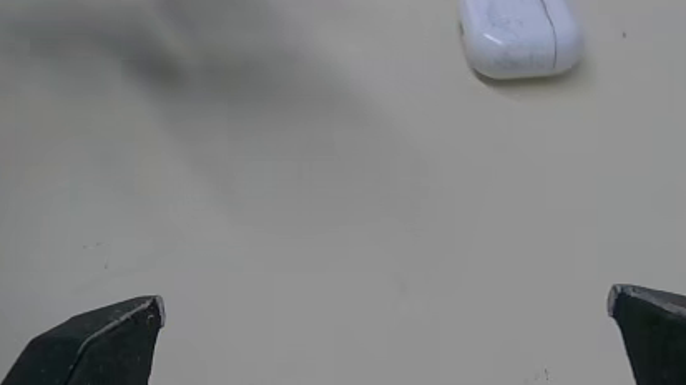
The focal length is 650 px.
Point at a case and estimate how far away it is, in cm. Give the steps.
Location: (520, 25)
Endpoints: (462, 33), (576, 21)
Apparent size = sqrt((576 - 462)^2 + (33 - 21)^2) = 115 px
Real size ≈ 4.6 cm
Depth = focal length * real size / apparent size = 650 * 4.6 / 115 = 26.0 cm
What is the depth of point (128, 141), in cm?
25.3
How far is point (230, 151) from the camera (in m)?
0.25
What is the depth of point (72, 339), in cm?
7.7
